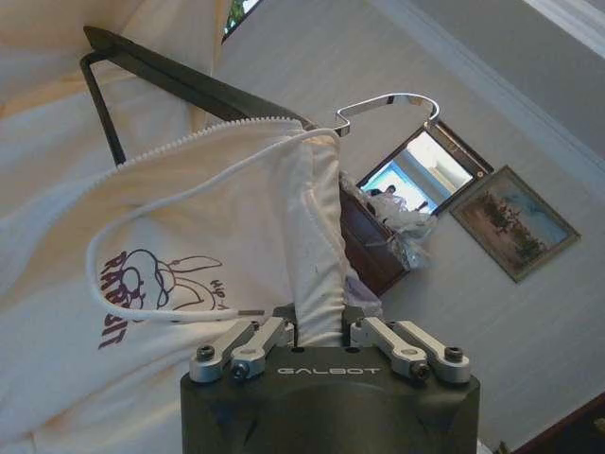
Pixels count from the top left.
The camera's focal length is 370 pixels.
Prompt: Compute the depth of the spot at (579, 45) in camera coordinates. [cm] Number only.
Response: 225.4

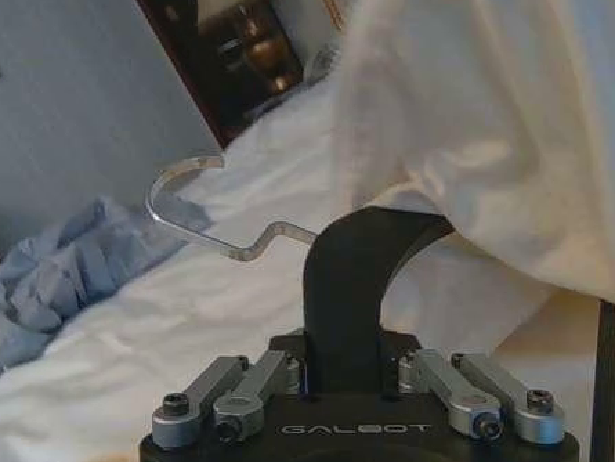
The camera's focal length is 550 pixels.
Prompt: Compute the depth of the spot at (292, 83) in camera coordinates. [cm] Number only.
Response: 251.3

